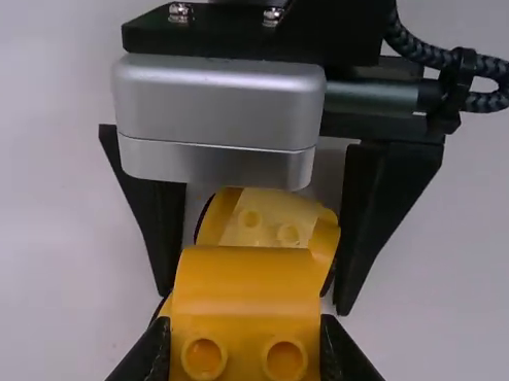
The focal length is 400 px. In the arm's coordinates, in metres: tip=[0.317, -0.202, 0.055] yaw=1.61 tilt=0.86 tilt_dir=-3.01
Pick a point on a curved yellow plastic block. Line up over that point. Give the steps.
Curved yellow plastic block: pixel (244, 307)
Spot straight below the gripper: (236, 341)
Error right in the picture ≈ 0.003 m
Error up in the picture ≈ 0.007 m
Picture right, in the arm's axes = (cos(yaw), sin(yaw)) = (cos(1.61), sin(1.61)) = (-0.039, 0.999)
Picture up, in the arm's axes = (-sin(yaw), cos(yaw)) = (-0.999, -0.039)
Move = error right * picture right + error up * picture up = 0.003 * (-0.039, 0.999) + 0.007 * (-0.999, -0.039) = (-0.007, 0.003) m
New position = tip + move = (0.317, -0.202) + (-0.007, 0.003) = (0.310, -0.199) m
Distance to move = sqrt((-0.007)^2 + 0.003^2) = 0.008 m
Already lined up (within 0.02 m)? 0.008 < 0.02, so yes
